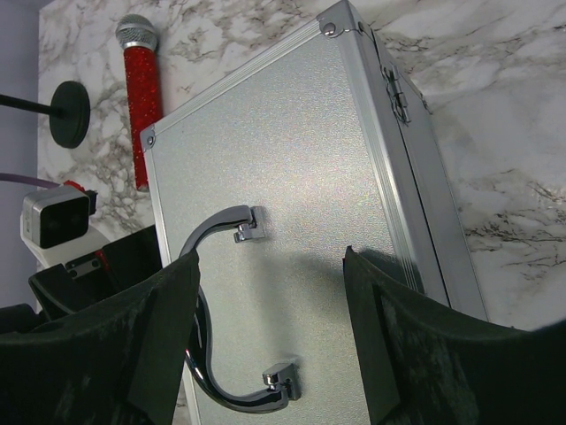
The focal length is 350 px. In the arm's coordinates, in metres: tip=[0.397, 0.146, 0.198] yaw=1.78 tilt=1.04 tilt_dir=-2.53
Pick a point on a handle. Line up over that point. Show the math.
Handle: at (279, 378)
Where the gripper would land: (298, 256)
Offset right in the image ≈ -0.007 m
Offset up in the image ≈ -0.058 m
Image right, in the arm's axes = (cos(yaw), sin(yaw)) = (cos(1.78), sin(1.78)) = (-0.208, 0.978)
Image up, in the arm's axes = (-sin(yaw), cos(yaw)) = (-0.978, -0.208)
Move = offset right × image right + offset up × image up = -0.007 × (-0.208, 0.978) + (-0.058) × (-0.978, -0.208) = (0.058, 0.005) m
New position = tip + move = (0.397, 0.146) + (0.058, 0.005) = (0.455, 0.151) m
Distance to move = √(0.058² + 0.005²) = 0.058 m
Lined up before the move (within 0.02 m)? 0.058 ≥ 0.02, so no
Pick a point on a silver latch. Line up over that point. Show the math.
Silver latch: at (392, 75)
Where the gripper would land: (298, 256)
Offset right in the image ≈ 0.039 m
Offset up in the image ≈ 0.090 m
Image right, in the arm's axes = (cos(yaw), sin(yaw)) = (cos(1.78), sin(1.78)) = (-0.208, 0.978)
Image up, in the arm's axes = (-sin(yaw), cos(yaw)) = (-0.978, -0.208)
Move = offset right × image right + offset up × image up = 0.039 × (-0.208, 0.978) + 0.090 × (-0.978, -0.208) = (-0.096, 0.019) m
New position = tip + move = (0.397, 0.146) + (-0.096, 0.019) = (0.301, 0.165) m
Distance to move = √((-0.096)² + 0.019²) = 0.098 m
Lined up before the move (within 0.02 m)? 0.098 ≥ 0.02, so no
